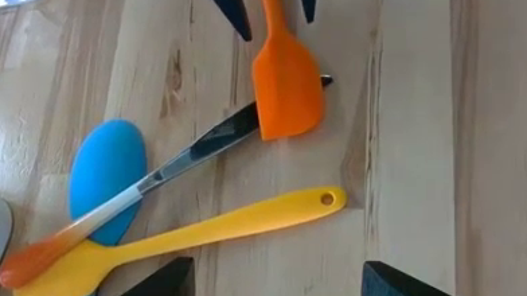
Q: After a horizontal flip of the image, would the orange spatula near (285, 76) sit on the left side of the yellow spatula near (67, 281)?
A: yes
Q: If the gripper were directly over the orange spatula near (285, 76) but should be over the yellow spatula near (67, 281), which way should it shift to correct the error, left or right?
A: left
